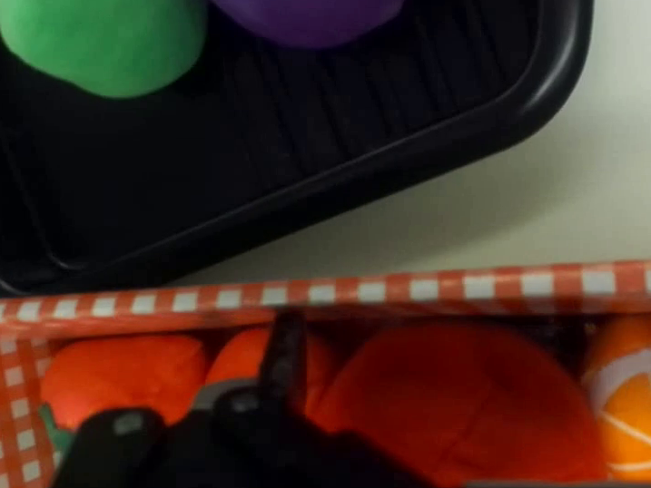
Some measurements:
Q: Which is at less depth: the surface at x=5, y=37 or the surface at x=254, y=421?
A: When the surface at x=5, y=37 and the surface at x=254, y=421 are compared by distance to the camera, the closer is the surface at x=254, y=421.
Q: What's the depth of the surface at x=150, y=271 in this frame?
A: The surface at x=150, y=271 has a depth from the camera of 22.4 cm.
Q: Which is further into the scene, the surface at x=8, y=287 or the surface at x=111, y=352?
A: In this photo, of the surface at x=8, y=287 and the surface at x=111, y=352, the more distant one is the surface at x=8, y=287.
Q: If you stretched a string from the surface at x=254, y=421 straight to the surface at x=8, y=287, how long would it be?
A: The estimated distance from the surface at x=8, y=287 to the surface at x=254, y=421 is 18.5 cm.
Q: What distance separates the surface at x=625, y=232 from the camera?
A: The surface at x=625, y=232 lies at roughly 20.4 cm from the camera.
